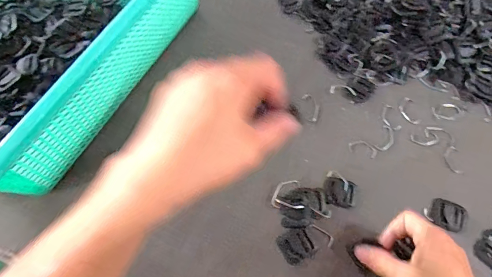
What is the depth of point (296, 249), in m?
0.351
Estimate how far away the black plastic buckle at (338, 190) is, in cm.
37.4
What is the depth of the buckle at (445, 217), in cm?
36.7
